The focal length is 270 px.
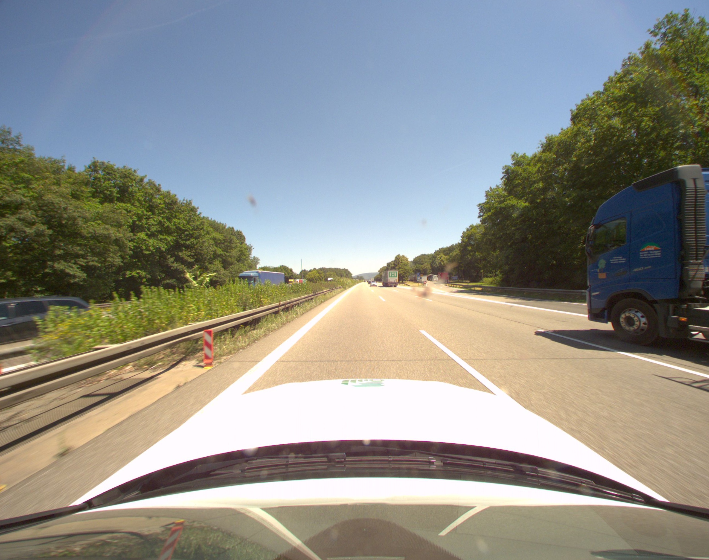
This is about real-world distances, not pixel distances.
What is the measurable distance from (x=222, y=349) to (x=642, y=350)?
8587mm

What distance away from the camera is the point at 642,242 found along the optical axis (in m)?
5.87

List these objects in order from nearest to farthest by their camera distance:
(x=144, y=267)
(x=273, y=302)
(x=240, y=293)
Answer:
(x=240, y=293) → (x=273, y=302) → (x=144, y=267)

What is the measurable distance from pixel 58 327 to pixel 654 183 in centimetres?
1239

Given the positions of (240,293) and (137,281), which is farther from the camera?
(137,281)

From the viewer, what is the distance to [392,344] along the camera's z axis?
6293 millimetres

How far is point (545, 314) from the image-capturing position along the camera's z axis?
11.3 meters

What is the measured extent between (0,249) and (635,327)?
1622 inches

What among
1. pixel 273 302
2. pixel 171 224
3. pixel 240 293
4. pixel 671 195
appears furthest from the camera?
pixel 171 224

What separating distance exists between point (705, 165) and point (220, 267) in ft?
212

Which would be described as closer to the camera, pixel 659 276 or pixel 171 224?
pixel 659 276

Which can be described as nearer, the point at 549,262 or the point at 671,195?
the point at 671,195

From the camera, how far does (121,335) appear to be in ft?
17.9

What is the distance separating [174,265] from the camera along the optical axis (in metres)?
44.1

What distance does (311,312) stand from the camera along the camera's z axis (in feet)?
42.9

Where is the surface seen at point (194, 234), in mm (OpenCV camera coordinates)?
(-30119, -7884, 48481)

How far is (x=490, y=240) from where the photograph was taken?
37.6 meters

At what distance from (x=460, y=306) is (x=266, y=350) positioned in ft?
39.2

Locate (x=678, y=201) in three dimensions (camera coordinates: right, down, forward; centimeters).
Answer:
(627, -150, 522)

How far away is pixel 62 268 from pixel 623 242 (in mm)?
41502

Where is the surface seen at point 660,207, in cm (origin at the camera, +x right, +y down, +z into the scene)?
(629, -147, 554)

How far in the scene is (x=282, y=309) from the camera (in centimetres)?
1041

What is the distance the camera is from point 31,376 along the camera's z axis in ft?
8.43
